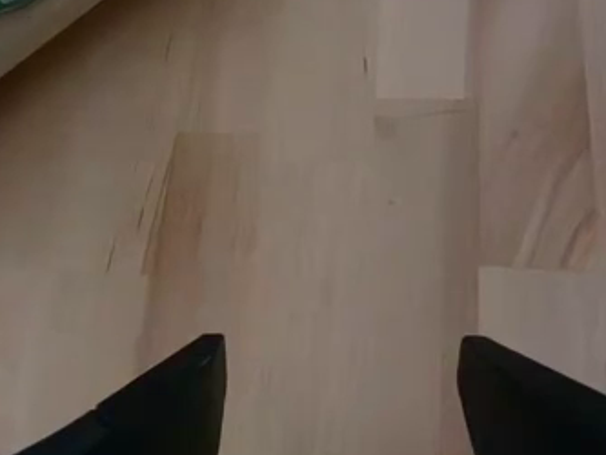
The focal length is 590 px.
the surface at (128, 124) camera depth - 28.8 cm
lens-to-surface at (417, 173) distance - 25.7 cm
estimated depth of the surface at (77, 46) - 31.1 cm
